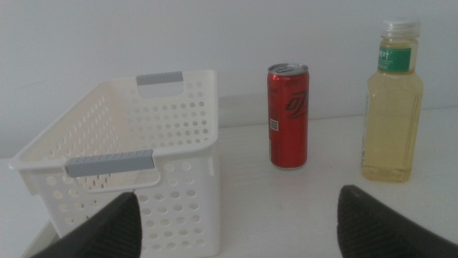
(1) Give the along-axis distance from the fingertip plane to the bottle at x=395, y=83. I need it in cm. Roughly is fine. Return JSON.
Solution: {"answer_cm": 27}
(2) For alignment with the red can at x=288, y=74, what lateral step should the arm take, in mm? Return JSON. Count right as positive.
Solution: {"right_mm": 72}
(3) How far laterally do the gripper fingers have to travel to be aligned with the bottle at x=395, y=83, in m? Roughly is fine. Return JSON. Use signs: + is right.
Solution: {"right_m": 0.19}
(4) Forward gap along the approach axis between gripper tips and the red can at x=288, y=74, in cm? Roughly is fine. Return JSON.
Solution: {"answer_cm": 31}
